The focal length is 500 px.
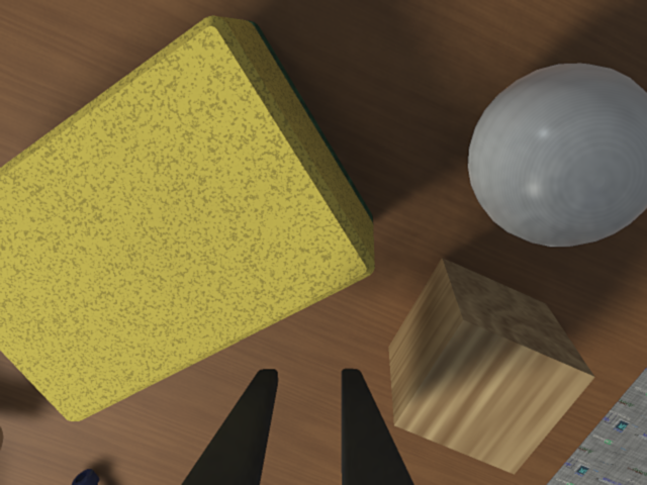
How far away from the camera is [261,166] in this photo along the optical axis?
111 millimetres

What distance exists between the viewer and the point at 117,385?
5.42 inches

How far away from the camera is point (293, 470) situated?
19.4cm

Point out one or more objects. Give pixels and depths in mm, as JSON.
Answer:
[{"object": "sponge", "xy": [172, 221], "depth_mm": 117}, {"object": "ball", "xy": [563, 155], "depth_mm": 100}, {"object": "cube", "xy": [482, 368], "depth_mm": 126}]

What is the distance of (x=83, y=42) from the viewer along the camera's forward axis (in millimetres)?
139

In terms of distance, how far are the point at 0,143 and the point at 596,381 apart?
0.679ft

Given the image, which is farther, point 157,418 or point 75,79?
point 157,418

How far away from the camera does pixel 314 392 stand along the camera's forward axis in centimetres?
17.9

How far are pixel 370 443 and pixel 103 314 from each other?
0.245ft

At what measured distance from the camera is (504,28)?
0.423 feet

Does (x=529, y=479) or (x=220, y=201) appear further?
(x=529, y=479)

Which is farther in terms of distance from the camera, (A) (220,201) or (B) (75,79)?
(B) (75,79)

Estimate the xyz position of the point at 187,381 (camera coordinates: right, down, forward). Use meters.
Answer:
(-0.050, 0.051, 0.182)

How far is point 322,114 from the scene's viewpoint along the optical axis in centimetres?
14.1

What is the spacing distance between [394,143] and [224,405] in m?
0.11

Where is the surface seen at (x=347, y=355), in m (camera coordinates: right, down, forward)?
(0.008, 0.039, 0.172)

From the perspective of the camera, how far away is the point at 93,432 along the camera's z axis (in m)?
0.20
